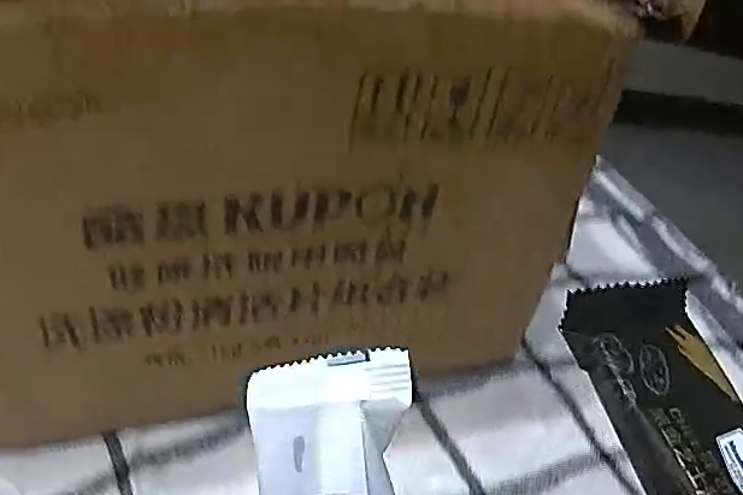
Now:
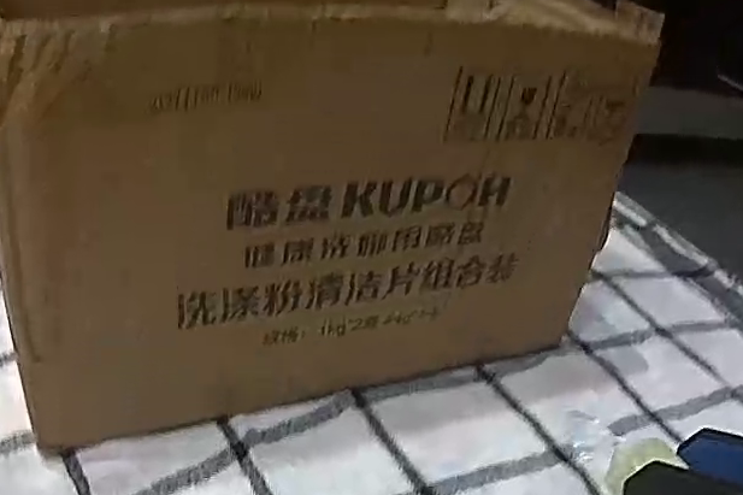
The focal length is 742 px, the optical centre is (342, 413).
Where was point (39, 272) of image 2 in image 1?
out of view
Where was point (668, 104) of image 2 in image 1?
[706, 68]
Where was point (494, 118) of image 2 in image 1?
[414, 121]
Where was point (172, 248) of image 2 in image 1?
[25, 271]
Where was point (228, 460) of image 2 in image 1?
[107, 485]
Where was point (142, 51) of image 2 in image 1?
out of view
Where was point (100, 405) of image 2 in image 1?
out of view
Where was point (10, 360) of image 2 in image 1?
out of view
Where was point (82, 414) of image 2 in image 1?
out of view
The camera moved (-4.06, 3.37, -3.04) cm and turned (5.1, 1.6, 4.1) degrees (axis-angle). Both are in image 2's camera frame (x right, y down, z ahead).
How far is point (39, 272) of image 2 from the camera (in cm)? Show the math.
Same point in image 1: out of view, so can't triangulate
Depth ≈ 19.7 cm
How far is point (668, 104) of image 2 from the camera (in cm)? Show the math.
Same point in image 1: (706, 68)
Lens distortion: too large to triangulate
Depth ≈ 241.6 cm
